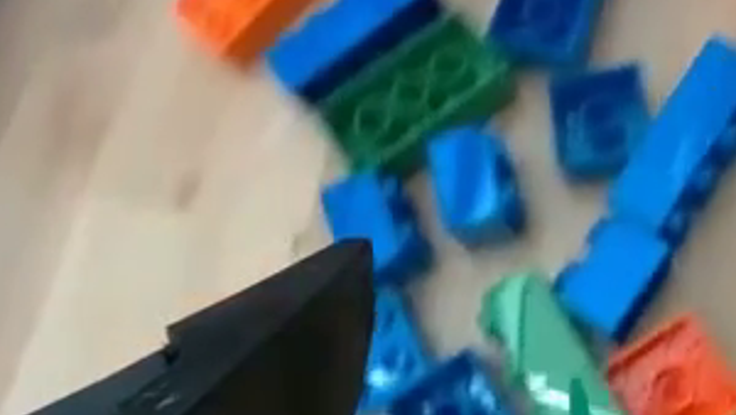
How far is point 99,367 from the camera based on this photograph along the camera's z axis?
31.0 centimetres

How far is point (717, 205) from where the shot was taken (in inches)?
9.80

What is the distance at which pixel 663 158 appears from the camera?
0.750ft

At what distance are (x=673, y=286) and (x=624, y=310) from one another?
38mm

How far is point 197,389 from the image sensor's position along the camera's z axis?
7.2cm

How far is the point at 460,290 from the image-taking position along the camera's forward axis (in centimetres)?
27.2

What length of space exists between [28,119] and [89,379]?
11.3 centimetres

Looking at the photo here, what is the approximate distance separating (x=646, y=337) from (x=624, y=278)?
0.062 feet

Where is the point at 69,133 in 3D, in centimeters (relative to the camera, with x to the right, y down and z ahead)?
(-11.5, -3.0, 34.5)

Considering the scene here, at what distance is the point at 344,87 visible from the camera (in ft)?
0.92

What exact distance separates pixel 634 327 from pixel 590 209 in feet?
0.14

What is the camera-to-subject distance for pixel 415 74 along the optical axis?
28.1 cm

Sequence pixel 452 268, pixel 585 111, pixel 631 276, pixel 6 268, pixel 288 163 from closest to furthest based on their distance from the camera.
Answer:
pixel 631 276 → pixel 585 111 → pixel 452 268 → pixel 288 163 → pixel 6 268

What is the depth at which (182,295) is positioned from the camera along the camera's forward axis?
1.008 ft

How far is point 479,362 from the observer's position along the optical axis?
0.823 feet

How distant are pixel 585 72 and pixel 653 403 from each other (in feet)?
0.39

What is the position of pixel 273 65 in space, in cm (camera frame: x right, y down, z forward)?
(-3.1, -5.0, 28.6)

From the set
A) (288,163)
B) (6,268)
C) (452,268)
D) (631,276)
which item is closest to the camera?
(631,276)

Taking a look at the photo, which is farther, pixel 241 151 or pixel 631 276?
pixel 241 151

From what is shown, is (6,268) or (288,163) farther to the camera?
(6,268)

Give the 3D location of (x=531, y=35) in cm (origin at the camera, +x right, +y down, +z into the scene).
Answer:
(5.7, -6.0, 26.9)

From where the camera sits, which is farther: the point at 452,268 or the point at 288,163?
the point at 288,163
